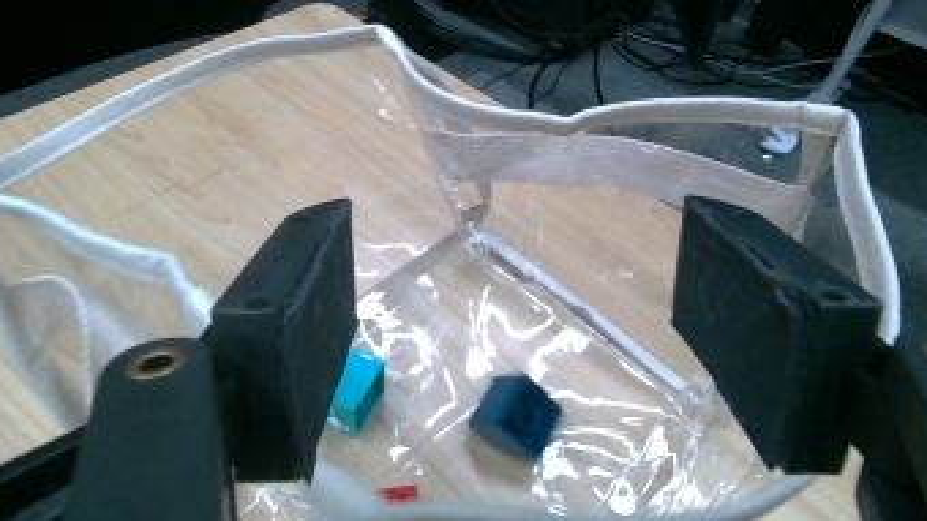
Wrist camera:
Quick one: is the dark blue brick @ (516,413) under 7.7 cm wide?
Yes.

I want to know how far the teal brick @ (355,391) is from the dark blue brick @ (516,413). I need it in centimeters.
8.2 cm.

